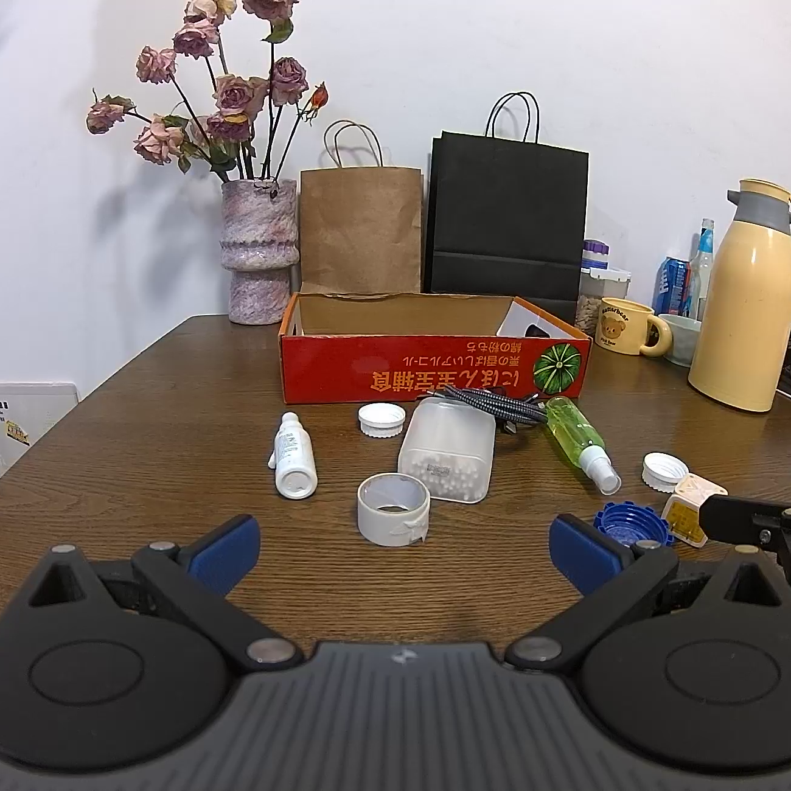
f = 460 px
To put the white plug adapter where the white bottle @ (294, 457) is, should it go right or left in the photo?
left
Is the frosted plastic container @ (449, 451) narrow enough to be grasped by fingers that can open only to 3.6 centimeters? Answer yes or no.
no
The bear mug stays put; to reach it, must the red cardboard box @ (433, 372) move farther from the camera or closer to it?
farther
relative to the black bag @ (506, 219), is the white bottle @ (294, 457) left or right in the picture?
left
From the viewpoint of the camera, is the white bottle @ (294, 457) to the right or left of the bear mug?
left
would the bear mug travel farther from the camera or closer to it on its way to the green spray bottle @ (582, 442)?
closer
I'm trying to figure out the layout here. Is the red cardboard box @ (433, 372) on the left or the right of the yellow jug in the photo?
left
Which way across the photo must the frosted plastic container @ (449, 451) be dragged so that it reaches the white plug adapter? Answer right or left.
right
